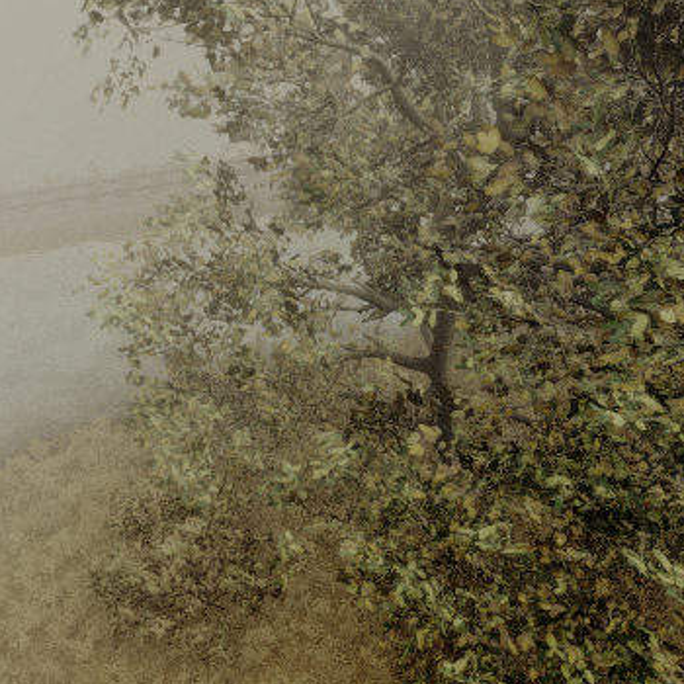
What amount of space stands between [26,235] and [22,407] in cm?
1142

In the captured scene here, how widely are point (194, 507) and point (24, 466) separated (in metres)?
7.31

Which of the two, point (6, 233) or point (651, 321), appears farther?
point (6, 233)

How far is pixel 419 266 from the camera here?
10217mm

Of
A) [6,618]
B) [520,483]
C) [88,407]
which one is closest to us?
[520,483]

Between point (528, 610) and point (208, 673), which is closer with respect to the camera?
point (528, 610)

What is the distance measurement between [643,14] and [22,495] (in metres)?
14.1

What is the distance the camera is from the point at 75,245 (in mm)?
25220

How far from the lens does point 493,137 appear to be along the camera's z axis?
204 inches

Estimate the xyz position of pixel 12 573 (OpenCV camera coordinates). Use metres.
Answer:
(-6.98, 4.90, 12.02)

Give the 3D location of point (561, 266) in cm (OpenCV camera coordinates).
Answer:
(272, -90, 853)

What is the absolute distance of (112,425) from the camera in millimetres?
15867

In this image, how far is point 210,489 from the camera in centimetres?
925

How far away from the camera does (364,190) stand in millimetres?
9523

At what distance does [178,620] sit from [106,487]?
5.34 meters

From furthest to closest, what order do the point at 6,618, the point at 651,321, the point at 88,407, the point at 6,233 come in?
the point at 6,233
the point at 88,407
the point at 6,618
the point at 651,321

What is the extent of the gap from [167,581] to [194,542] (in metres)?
0.99

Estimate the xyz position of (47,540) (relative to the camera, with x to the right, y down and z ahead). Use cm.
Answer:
(-652, 440, 1275)

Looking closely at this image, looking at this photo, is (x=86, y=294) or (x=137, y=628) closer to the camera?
(x=137, y=628)

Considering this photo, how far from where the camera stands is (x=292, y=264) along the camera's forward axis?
958cm

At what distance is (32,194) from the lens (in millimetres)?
27879
